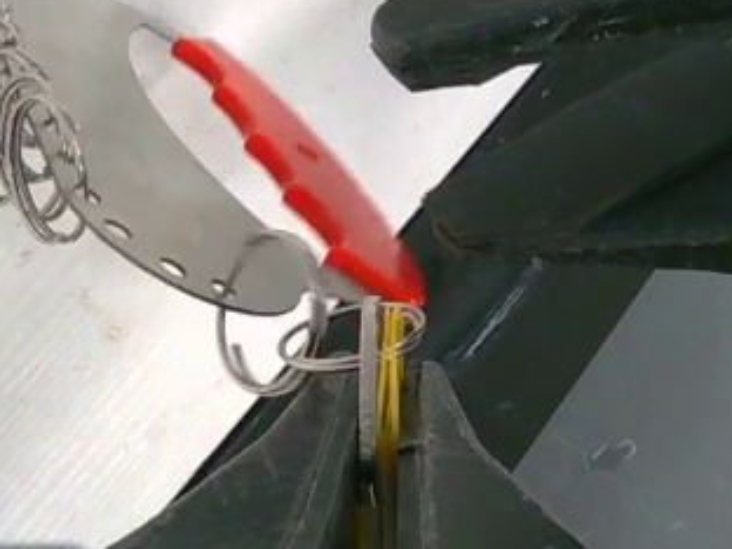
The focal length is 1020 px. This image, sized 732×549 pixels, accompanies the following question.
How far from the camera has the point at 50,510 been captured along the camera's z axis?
30.1 centimetres

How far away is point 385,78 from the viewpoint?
0.34m

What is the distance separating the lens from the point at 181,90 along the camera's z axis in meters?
0.29

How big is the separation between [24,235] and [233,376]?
0.258ft

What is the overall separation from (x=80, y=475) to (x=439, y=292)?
0.15 metres

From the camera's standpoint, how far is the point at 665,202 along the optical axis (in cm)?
15.5

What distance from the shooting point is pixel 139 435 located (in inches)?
12.39

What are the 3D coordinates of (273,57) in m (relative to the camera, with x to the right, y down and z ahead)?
(-0.028, -0.066, 0.311)

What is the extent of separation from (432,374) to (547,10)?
50 mm

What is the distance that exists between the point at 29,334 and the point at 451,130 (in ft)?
0.54

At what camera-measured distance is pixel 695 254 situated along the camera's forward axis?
15.3cm

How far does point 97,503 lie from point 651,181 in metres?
0.21

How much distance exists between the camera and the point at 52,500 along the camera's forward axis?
30.0 centimetres

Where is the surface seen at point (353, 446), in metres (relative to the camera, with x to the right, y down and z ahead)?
(-0.001, 0.018, 0.109)

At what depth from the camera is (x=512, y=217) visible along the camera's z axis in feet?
0.53

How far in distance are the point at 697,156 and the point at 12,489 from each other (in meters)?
0.22

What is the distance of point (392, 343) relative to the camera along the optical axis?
132mm

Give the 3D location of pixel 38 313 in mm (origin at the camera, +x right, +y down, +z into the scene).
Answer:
(-89, 11, 283)
